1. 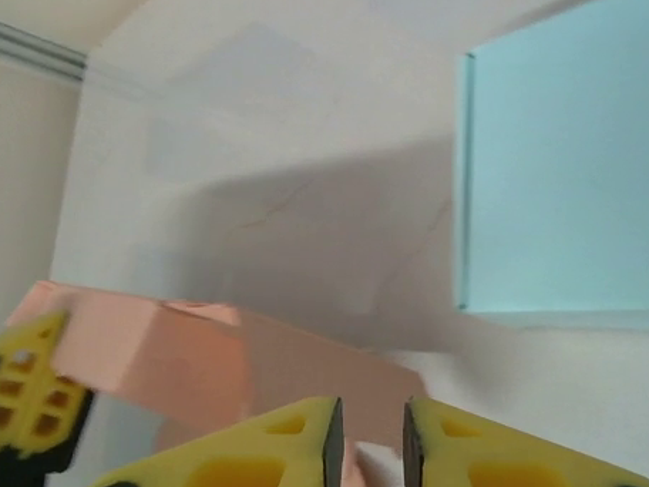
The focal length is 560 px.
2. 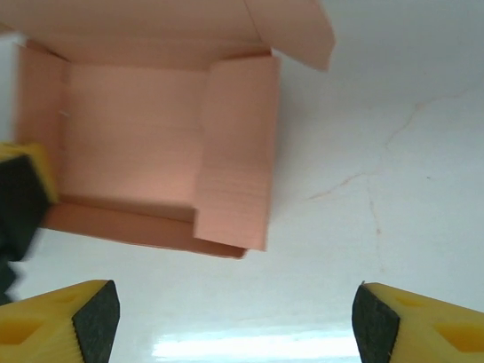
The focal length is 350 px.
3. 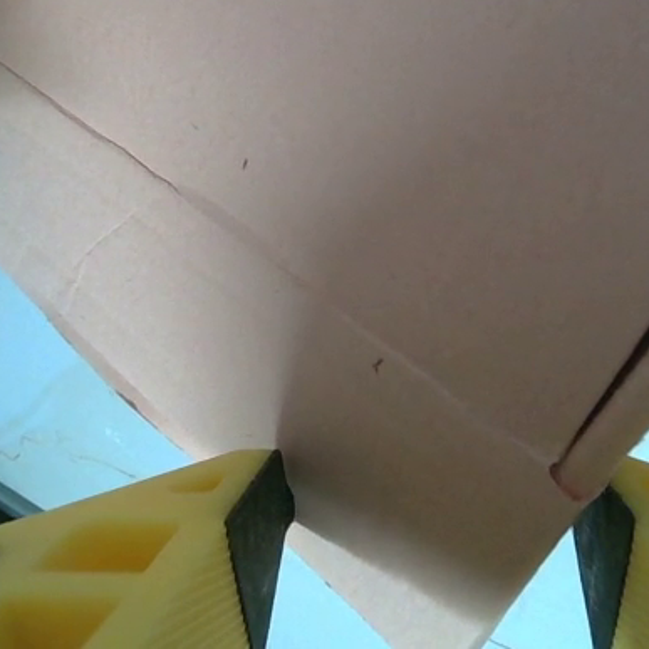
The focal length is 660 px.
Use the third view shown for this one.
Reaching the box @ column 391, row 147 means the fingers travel five millimetres left, fifty millimetres up and zero millimetres forward.
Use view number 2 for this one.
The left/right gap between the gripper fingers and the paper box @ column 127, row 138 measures seventy-three millimetres left.
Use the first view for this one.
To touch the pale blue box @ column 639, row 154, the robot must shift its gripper seventy-seven millimetres right, eighteen millimetres up and eighty-five millimetres forward.
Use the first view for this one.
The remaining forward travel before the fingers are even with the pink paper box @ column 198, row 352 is ninety-one millimetres.
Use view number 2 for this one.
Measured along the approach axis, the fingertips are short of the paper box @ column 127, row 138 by one hundred fifty-four millimetres.
